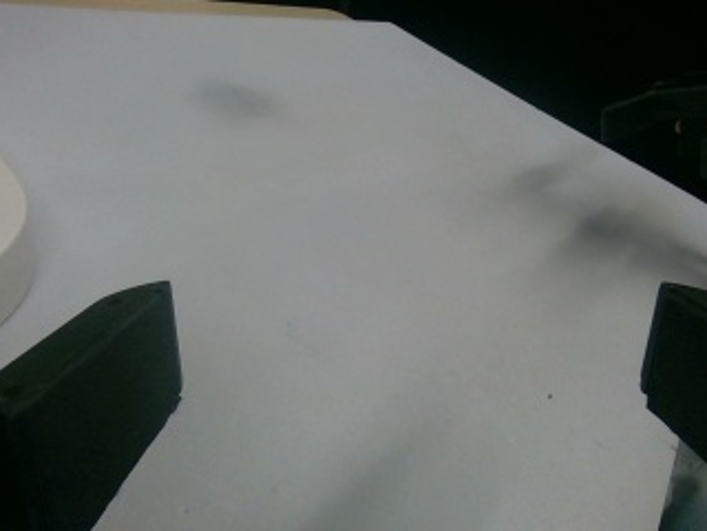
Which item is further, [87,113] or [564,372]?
[87,113]

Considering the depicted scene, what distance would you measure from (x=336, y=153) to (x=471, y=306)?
0.150m

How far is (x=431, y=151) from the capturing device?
1.288 ft

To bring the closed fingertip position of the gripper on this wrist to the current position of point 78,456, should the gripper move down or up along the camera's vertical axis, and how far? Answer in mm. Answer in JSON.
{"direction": "down", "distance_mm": 17}

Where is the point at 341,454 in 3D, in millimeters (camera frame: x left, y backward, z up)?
(4, -175, -69)

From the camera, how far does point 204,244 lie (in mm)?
234

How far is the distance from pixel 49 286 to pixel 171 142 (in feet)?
0.417

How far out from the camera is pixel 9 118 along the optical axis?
0.846 ft

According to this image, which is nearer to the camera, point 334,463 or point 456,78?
point 334,463

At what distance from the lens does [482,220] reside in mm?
338

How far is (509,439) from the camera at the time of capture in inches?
7.99

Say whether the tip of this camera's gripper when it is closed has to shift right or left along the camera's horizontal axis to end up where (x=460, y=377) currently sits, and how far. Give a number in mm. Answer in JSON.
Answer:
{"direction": "right", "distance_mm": 37}

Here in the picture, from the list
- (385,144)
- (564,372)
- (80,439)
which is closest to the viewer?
(80,439)

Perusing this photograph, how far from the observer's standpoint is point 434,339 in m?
0.234

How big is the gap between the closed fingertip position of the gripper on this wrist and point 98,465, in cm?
7.0

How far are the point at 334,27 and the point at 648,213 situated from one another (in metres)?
0.396

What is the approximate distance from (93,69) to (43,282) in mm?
194

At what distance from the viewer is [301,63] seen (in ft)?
1.453

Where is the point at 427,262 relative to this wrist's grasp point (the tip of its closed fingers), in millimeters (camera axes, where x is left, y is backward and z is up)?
(-31, -167, 9)

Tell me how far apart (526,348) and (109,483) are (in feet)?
0.727

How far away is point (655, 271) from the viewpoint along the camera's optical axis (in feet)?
1.190

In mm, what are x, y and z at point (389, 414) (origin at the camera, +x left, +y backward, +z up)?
(-15, -195, -61)

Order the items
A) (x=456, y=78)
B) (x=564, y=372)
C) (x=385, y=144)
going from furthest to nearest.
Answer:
(x=456, y=78) > (x=385, y=144) > (x=564, y=372)

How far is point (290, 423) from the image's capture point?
17.9 cm

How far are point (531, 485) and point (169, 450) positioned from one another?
0.138m

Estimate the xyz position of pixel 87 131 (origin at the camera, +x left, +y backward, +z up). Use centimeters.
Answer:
(14.8, -27.0, 7.5)

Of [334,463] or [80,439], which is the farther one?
[334,463]
